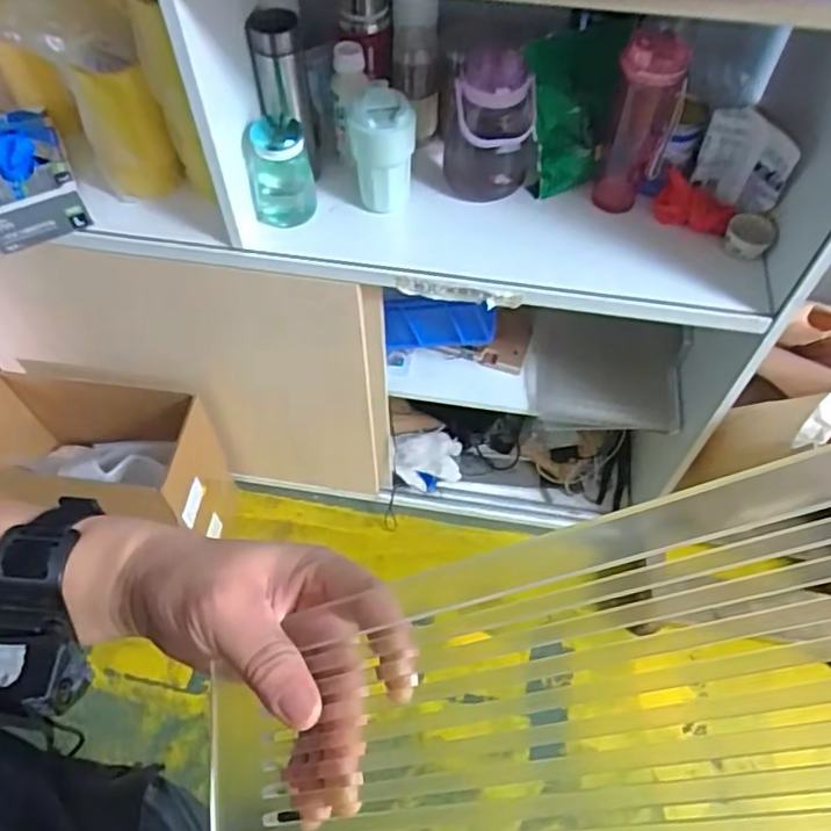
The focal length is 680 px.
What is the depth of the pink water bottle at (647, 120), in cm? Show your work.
Opposite edges: (661, 29), (624, 212)
Actual size ≈ 24.5 cm
Apparent size = sqrt((661 - 624)^2 + (212 - 29)^2) = 187 px
Depth = focal length * actual size / apparent size = 680 * 24.5 / 187 = 89.1 cm
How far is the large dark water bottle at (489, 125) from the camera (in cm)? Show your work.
Opposite edges: (491, 48), (487, 202)
Actual size ≈ 21.2 cm
Apparent size = sqrt((491 - 487)^2 + (202 - 48)^2) = 154 px
Depth = focal length * actual size / apparent size = 680 * 21.2 / 154 = 93.6 cm
